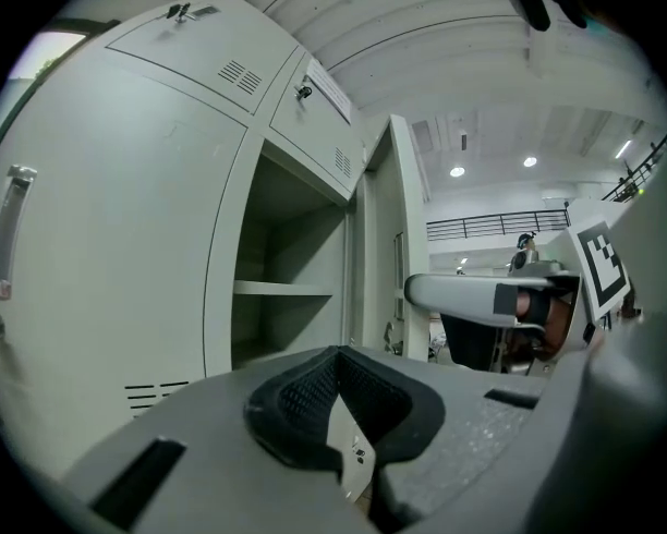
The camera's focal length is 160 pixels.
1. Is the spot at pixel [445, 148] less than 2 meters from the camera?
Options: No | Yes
No
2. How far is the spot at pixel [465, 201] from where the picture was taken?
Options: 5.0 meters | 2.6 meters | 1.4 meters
5.0 meters
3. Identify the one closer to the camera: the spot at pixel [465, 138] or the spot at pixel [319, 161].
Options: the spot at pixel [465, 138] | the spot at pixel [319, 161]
the spot at pixel [319, 161]
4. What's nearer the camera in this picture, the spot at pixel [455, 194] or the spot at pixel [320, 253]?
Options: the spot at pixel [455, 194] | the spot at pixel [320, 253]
the spot at pixel [320, 253]
